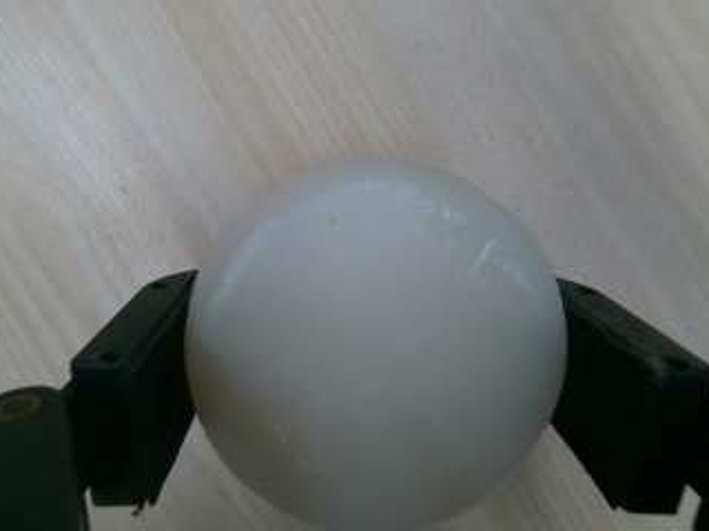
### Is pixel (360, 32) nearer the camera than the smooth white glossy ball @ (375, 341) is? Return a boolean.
false

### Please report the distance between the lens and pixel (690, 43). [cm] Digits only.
11.3

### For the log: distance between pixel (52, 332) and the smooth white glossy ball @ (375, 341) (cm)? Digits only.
8.6

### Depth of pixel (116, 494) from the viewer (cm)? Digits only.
6.7

